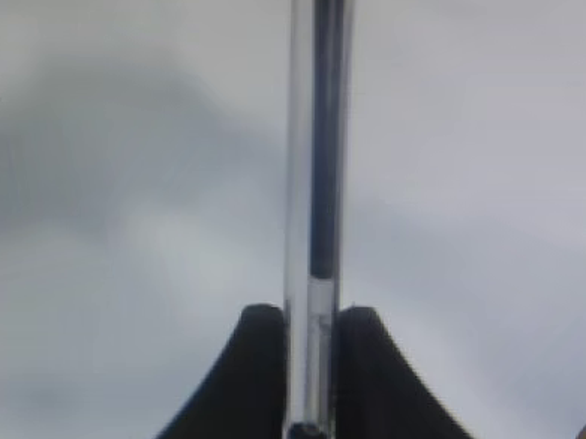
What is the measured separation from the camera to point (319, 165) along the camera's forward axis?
0.102 metres

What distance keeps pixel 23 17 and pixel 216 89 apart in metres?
0.113

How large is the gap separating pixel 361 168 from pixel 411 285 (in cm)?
7.7

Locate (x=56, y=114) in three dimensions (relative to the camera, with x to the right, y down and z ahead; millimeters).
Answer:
(-125, -55, 387)

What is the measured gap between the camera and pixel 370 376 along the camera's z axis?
3.74 inches

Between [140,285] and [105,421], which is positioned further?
[140,285]

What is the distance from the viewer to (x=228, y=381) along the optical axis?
0.094 m

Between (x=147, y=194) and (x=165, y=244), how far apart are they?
0.030 metres

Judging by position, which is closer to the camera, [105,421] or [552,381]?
[105,421]

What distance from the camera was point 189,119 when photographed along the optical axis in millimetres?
418

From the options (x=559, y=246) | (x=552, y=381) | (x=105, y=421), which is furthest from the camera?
(x=559, y=246)

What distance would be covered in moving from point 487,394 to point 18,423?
250mm

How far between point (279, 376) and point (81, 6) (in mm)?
366

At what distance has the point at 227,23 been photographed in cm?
45.6

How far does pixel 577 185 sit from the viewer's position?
0.524m

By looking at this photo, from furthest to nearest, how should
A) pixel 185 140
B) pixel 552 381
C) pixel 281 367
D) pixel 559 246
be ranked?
pixel 559 246
pixel 552 381
pixel 185 140
pixel 281 367

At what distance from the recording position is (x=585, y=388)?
457 mm

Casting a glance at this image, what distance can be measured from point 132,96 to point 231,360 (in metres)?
0.331

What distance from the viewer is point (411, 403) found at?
8.9 centimetres

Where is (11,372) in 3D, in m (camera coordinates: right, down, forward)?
(-0.124, 0.067, 0.333)

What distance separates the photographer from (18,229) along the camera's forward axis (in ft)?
1.173

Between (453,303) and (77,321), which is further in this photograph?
(453,303)

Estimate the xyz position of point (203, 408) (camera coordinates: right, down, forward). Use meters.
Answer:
(-0.011, 0.022, 0.089)
